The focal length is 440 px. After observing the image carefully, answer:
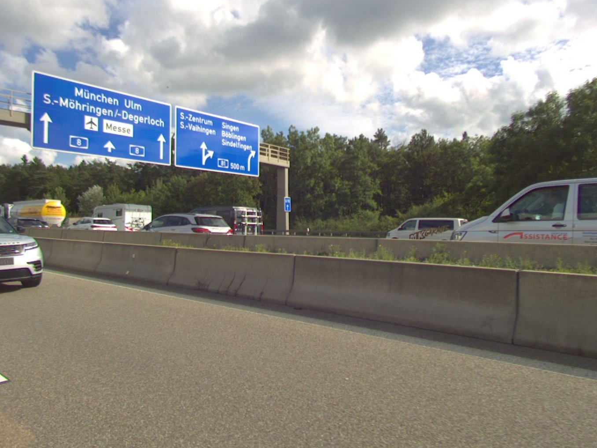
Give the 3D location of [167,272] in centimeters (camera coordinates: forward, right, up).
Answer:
(983, -294, -104)

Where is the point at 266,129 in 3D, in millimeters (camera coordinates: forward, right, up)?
(50318, -3726, 10589)

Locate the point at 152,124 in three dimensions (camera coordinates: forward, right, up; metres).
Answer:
(29.96, -10.06, 6.69)

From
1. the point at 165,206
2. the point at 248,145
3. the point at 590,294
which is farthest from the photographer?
the point at 165,206

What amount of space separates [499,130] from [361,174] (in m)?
16.0

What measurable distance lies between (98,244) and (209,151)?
22417 millimetres

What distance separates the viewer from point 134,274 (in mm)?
10496

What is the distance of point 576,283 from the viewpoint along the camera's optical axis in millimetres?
4884

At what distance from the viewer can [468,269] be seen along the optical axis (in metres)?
5.65

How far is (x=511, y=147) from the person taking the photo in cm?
3189

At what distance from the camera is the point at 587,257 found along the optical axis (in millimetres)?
5894

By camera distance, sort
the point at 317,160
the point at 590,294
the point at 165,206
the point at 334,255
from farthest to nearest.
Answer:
1. the point at 165,206
2. the point at 317,160
3. the point at 334,255
4. the point at 590,294

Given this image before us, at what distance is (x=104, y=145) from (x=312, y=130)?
25.8 meters

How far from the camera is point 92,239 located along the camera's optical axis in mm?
15203

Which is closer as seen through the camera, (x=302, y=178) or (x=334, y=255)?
(x=334, y=255)

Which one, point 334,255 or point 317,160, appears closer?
point 334,255

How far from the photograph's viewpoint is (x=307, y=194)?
4810cm

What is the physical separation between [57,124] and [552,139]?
1226 inches

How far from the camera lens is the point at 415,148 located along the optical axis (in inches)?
2614

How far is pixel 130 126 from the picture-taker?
2868 centimetres

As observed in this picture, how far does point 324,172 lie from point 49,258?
3988cm

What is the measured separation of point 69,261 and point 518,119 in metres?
33.4

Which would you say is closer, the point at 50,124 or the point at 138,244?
the point at 138,244
